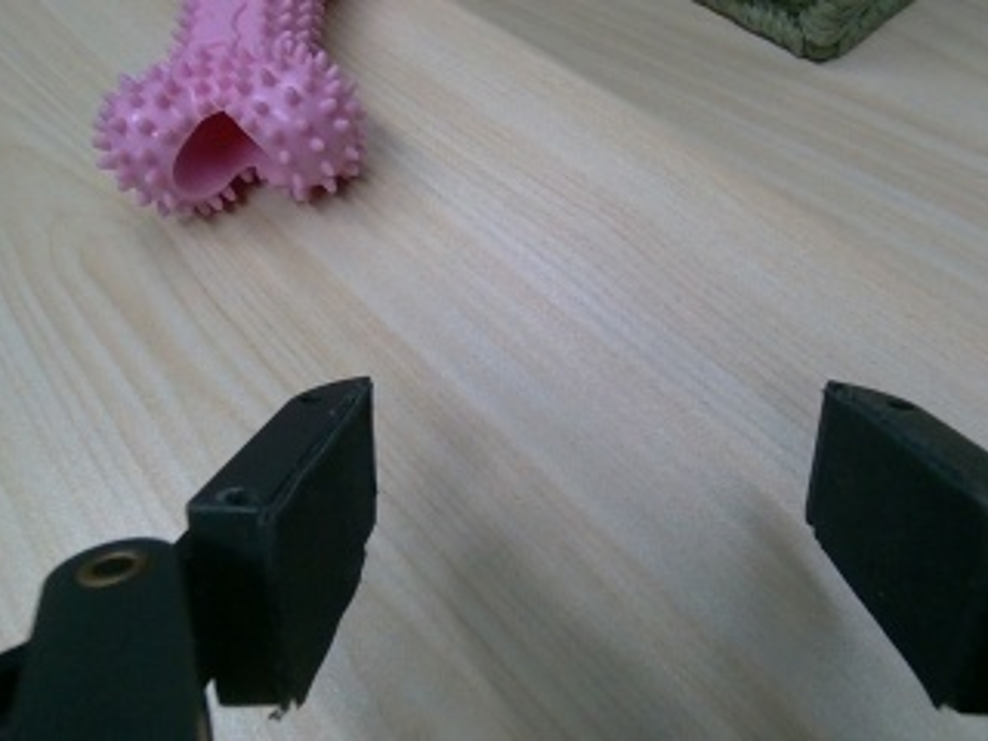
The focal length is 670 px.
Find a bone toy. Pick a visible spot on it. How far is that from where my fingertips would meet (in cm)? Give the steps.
Where the fingertips would meet: pixel (580, 409), depth ≈ 11.2 cm
Bone toy: pixel (233, 118), depth ≈ 14.1 cm
Ahead = object depth − fingertip depth = 14.1 − 11.2 = 2.9 cm
Right of the fingertips ≈ -7.1 cm
Down from the fingertips ≈ -5.9 cm
Straight-line distance = √(ahead² + right² + down²) = √(2.9² + (-7.1)² + (-5.9)²) = 9.7 cm
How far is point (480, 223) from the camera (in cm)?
15.4
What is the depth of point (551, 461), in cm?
12.6
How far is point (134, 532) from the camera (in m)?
0.128
